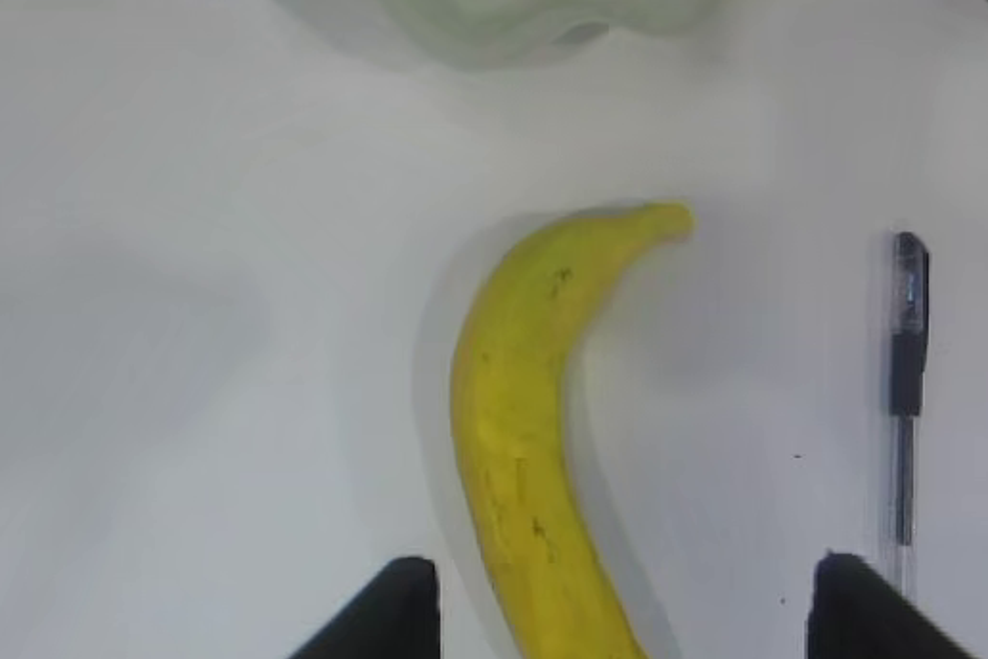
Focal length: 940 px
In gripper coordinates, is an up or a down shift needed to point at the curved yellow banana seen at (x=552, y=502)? In the tool frame, pointing straight at the curved yellow banana seen at (x=552, y=502) requires the gripper to move down.
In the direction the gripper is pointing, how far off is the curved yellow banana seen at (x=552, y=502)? Moving straight along its axis, the tool tip reaches the level of the curved yellow banana seen at (x=552, y=502) after 14.6 centimetres.
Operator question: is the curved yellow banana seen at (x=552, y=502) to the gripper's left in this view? Yes
